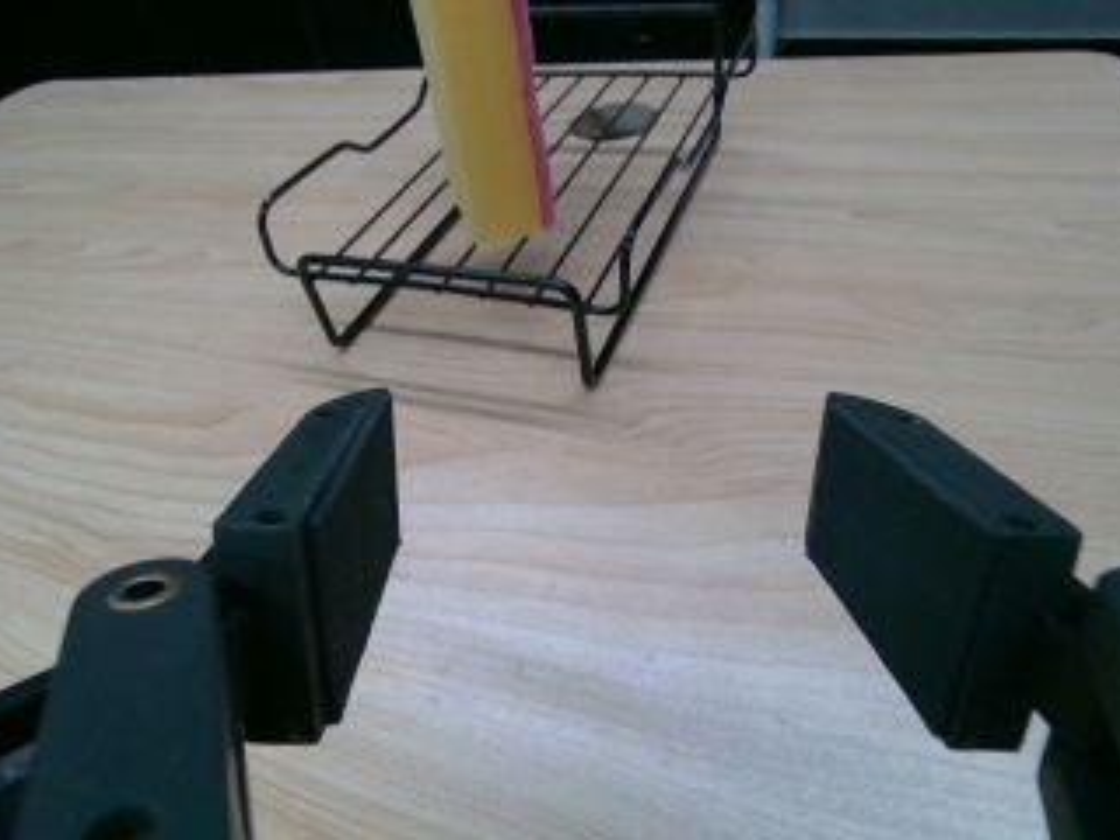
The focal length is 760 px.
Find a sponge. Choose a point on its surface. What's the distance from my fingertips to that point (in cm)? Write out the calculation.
Where the fingertips would meet: pixel (601, 464), depth ≈ 11.2 cm
Sponge: pixel (484, 85), depth ≈ 23.7 cm
Ahead = object depth - fingertip depth = 23.7 - 11.2 = 12.5 cm
Right of the fingertips ≈ -2.6 cm
Down from the fingertips ≈ -11.1 cm
Straight-line distance = √(ahead² + right² + down²) = √(12.5² + (-2.6)² + (-11.1)²) = 16.9 cm
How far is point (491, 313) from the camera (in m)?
0.305
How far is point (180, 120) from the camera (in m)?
0.533
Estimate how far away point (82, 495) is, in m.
0.267
